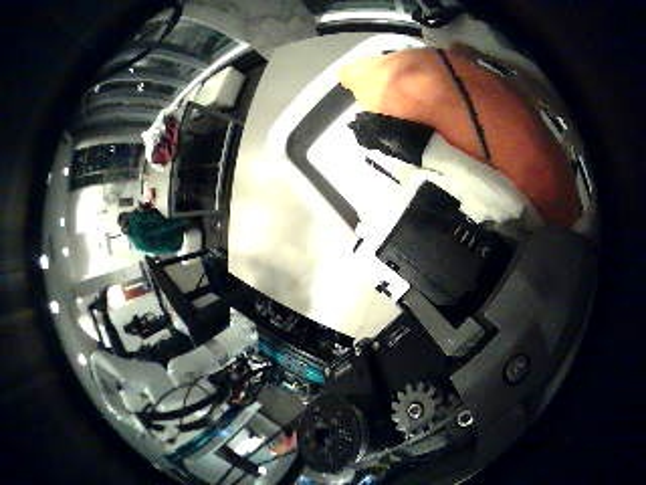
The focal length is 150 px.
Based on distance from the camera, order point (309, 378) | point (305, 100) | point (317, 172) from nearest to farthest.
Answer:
1. point (305, 100)
2. point (317, 172)
3. point (309, 378)

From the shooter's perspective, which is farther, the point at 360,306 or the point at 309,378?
the point at 309,378

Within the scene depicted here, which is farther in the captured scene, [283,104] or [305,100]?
[283,104]

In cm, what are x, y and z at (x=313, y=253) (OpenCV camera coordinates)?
(-1.6, 3.6, 39.0)

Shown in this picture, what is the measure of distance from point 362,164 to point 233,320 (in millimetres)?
663

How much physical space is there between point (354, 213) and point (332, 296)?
0.746 feet

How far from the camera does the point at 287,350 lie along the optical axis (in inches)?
16.63

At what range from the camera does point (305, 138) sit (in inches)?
11.11

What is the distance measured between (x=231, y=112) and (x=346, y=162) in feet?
6.756

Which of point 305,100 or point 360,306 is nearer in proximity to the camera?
point 305,100

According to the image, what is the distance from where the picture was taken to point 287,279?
43.8 cm

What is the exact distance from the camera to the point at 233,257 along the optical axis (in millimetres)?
527

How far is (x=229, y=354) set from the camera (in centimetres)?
37.1

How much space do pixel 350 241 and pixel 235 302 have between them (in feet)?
2.287

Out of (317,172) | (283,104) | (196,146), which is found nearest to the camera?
(317,172)

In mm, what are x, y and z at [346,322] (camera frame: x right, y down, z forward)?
(72, 228, 386)

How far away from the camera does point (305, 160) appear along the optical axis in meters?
0.315

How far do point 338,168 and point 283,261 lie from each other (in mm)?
288

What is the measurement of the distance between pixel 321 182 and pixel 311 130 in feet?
0.385

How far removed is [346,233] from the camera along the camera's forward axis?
8.89 inches

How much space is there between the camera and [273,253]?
44.2cm

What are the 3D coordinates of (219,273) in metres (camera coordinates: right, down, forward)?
(-0.874, 0.297, 1.156)

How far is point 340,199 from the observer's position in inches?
11.33
